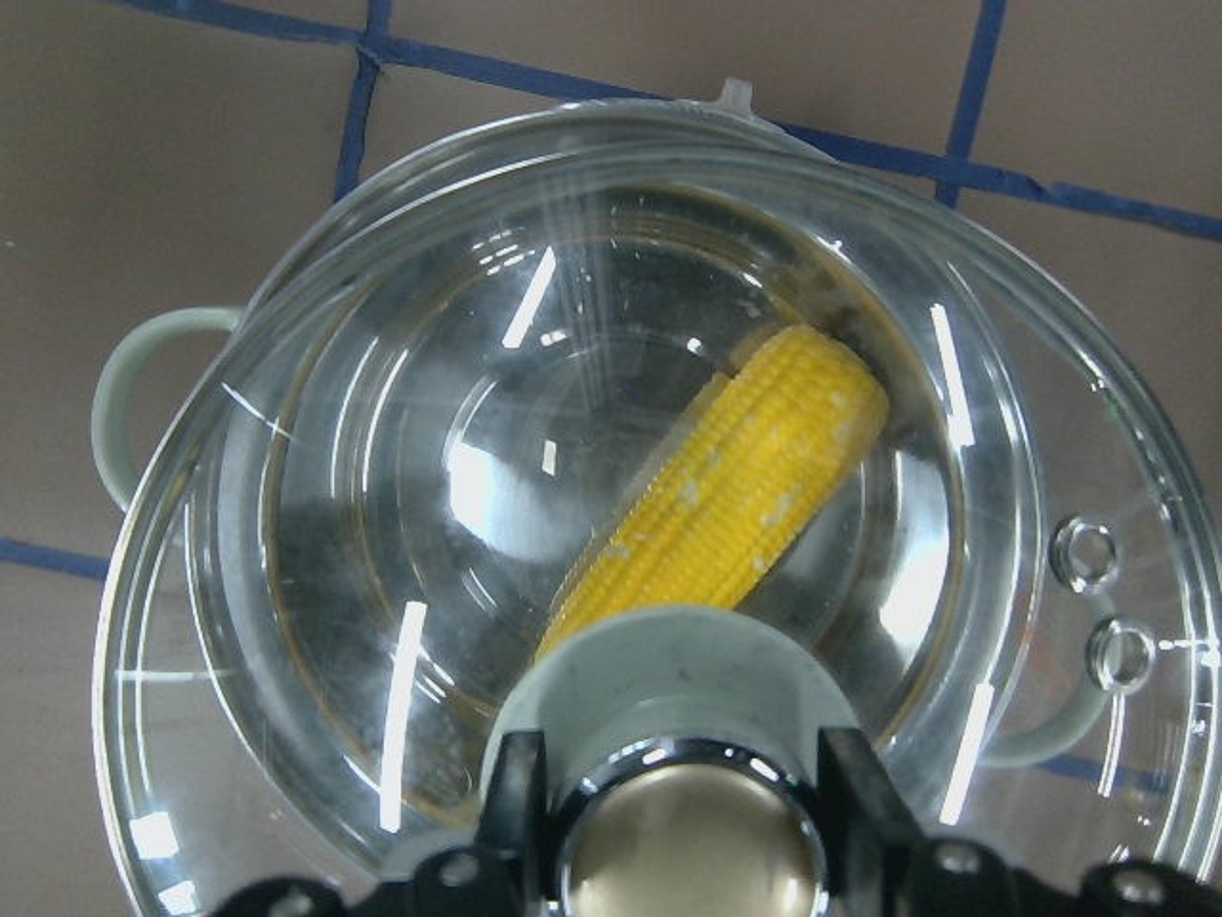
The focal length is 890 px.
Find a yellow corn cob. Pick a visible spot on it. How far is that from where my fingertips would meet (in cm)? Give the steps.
Where the fingertips would meet: at (680, 778), depth: about 16.0 cm
Yellow corn cob: at (791, 425), depth: about 28.2 cm
Forward = object depth - fingertip depth = 28.2 - 16.0 = 12.2 cm
Right of the fingertips: about 4.4 cm
Down from the fingertips: about -6.8 cm
Total distance = sqrt(forward^2 + right^2 + down^2) = sqrt(12.2^2 + 4.4^2 + (-6.8)^2) = 14.6 cm
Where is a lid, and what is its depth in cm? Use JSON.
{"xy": [270, 669], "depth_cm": 22.5}
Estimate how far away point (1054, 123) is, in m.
0.36
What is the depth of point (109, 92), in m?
0.36
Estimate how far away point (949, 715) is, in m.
0.26
